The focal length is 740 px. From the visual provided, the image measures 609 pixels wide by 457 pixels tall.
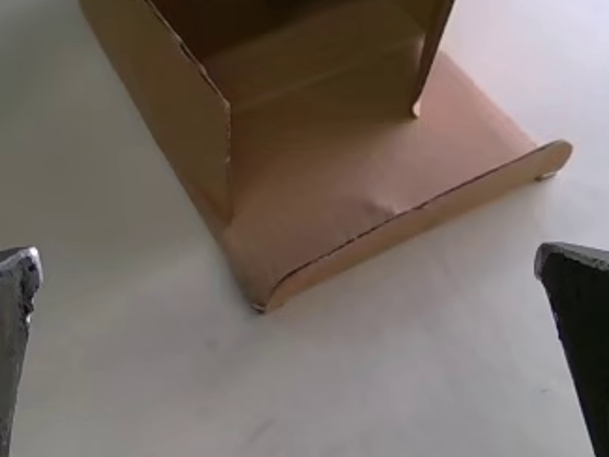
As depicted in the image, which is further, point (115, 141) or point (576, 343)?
point (115, 141)

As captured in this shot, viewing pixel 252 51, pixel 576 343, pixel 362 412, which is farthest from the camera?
pixel 252 51

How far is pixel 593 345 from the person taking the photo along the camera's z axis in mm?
92

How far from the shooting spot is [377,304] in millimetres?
202

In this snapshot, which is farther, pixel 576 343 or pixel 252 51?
pixel 252 51

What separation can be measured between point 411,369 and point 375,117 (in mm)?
88

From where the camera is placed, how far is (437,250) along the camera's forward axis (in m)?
0.213

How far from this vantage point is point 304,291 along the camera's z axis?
0.203 metres

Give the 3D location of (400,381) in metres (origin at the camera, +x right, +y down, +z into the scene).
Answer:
(0.024, 0.039, 0.189)

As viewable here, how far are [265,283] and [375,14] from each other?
4.57 inches

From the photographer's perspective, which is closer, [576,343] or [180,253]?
[576,343]

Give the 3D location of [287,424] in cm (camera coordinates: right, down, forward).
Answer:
(-0.4, 4.8, 18.1)

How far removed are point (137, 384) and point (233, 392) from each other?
25mm

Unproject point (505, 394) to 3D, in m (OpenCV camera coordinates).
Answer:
(0.049, 0.041, 0.187)

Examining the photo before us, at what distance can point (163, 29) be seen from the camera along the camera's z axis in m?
0.184

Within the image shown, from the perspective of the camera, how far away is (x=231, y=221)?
0.707ft

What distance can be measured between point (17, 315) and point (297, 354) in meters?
0.109

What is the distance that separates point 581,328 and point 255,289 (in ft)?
0.386

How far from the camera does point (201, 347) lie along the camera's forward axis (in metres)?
0.192

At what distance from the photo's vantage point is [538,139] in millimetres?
238

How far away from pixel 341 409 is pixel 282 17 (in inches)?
5.70

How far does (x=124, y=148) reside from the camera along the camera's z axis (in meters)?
0.231

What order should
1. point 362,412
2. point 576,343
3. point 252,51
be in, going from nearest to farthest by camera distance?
point 576,343 < point 362,412 < point 252,51
